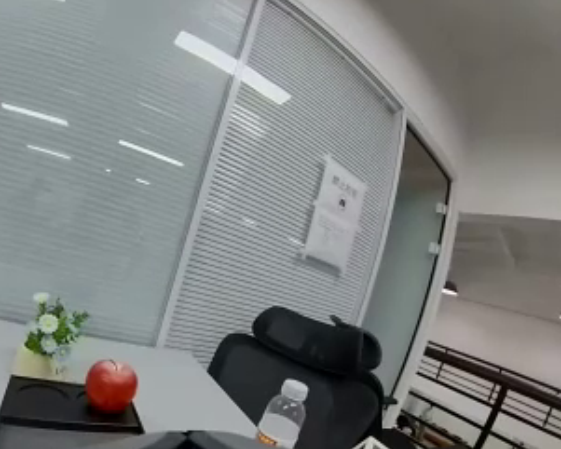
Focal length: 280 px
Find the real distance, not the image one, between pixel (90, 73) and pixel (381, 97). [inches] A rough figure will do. It's about 62 inches.
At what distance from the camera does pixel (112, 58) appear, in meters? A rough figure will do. 0.81 meters, roughly.
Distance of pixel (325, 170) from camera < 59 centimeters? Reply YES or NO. NO.
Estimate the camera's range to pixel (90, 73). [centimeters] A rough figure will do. 77 centimeters or so.
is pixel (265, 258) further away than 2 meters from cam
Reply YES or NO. NO.
